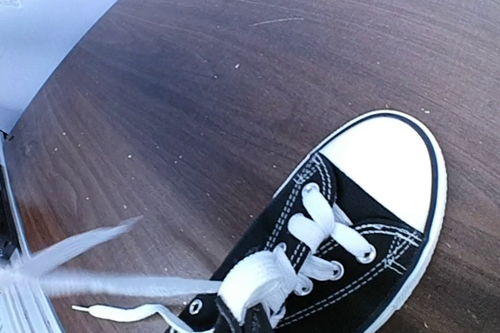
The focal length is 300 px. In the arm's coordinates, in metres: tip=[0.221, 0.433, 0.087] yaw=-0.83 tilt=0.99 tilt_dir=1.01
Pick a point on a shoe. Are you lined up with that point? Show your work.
Shoe: pixel (334, 256)
Spot straight below the gripper: (277, 311)
Offset right in the picture ≈ 0.029 m
Offset up in the picture ≈ 0.023 m
Picture right, in the arm's axes = (cos(yaw), sin(yaw)) = (cos(-0.83), sin(-0.83)) = (0.675, -0.738)
Picture up, in the arm's axes = (-sin(yaw), cos(yaw)) = (0.738, 0.675)
Move = offset right × picture right + offset up × picture up = 0.029 × (0.675, -0.738) + 0.023 × (0.738, 0.675) = (0.037, -0.006) m
Goal = tip + move = (0.221, 0.433) + (0.037, -0.006) = (0.258, 0.427) m
Length of the move = √(0.037² + (-0.006)²) = 0.037 m
Lined up (within 0.02 m)? 0.037 ≥ 0.02, so no
